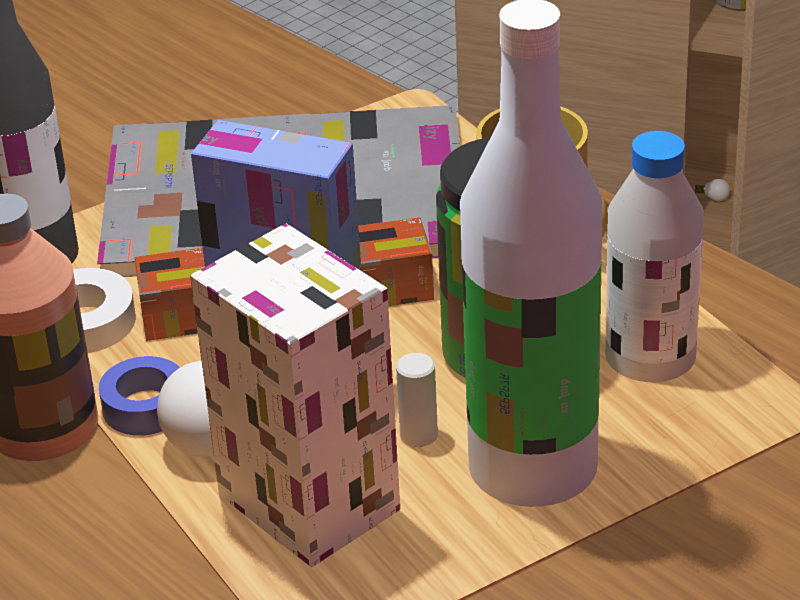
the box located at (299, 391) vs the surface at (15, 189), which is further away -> surface at (15, 189)
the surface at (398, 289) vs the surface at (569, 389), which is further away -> surface at (398, 289)
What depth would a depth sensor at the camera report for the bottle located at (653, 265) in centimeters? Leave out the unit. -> 123.3
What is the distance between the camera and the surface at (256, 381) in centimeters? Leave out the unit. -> 112.2
